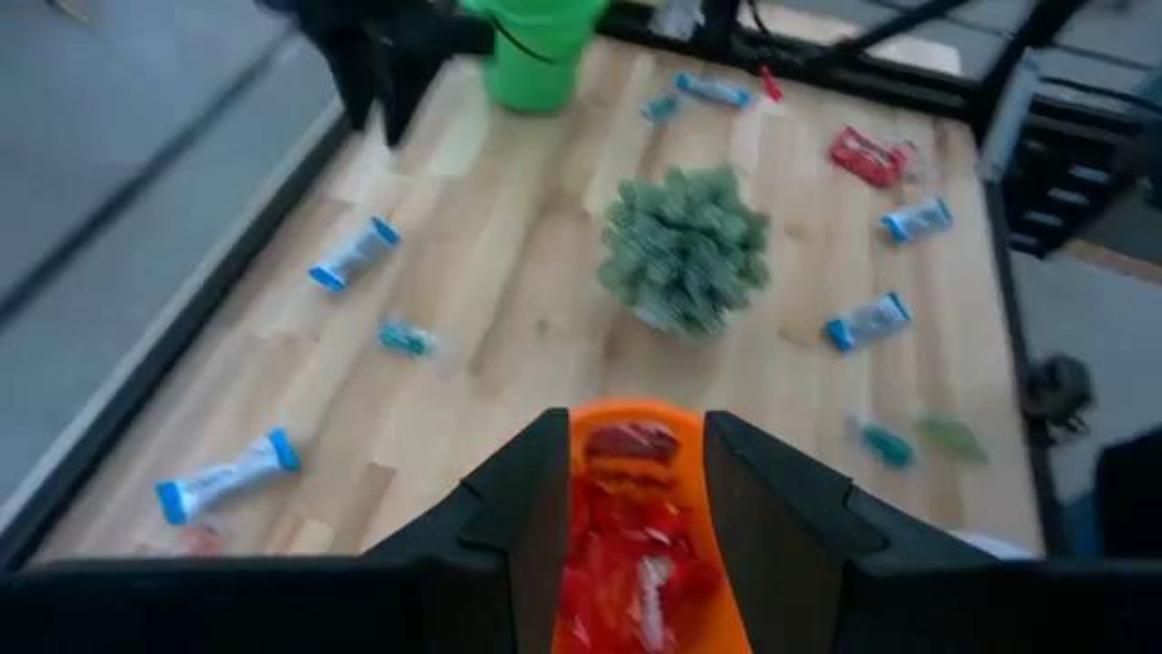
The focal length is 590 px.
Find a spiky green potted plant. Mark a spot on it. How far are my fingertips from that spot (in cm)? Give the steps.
Where the fingertips would meet: at (640, 435), depth ≈ 11.0 cm
Spiky green potted plant: at (683, 237), depth ≈ 45.4 cm
Forward = object depth - fingertip depth = 45.4 - 11.0 = 34.4 cm
Right of the fingertips ≈ 6.5 cm
Down from the fingertips ≈ -9.3 cm
Straight-line distance = √(forward² + right² + down²) = √(34.4² + 6.5² + (-9.3)²) = 36.2 cm
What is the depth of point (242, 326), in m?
0.512
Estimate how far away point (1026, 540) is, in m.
0.470
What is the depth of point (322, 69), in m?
2.017
